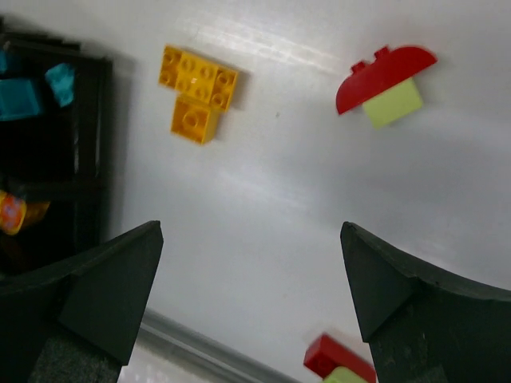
<question>With a reach of 24 cm from the fingertips, would the gripper be able to touch the lime-on-red lego at (394, 65) without moving the arm?</question>
<answer>Yes.</answer>
<question>The lime green lego at (400, 100) left of gripper?</question>
<answer>No.</answer>
